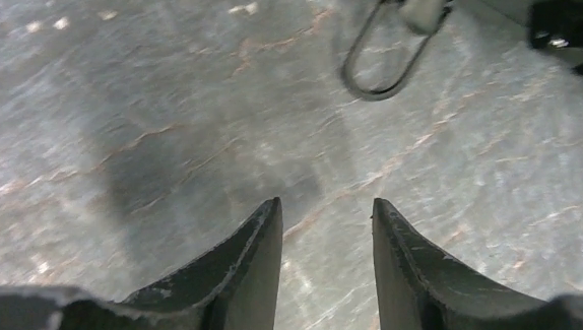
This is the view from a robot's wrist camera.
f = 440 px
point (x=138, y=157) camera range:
15 cm
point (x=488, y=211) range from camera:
21 cm
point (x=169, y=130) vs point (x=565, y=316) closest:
point (x=565, y=316)
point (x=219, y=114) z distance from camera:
16 cm
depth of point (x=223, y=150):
16 cm
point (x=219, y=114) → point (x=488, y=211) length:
14 cm
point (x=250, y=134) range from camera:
16 cm
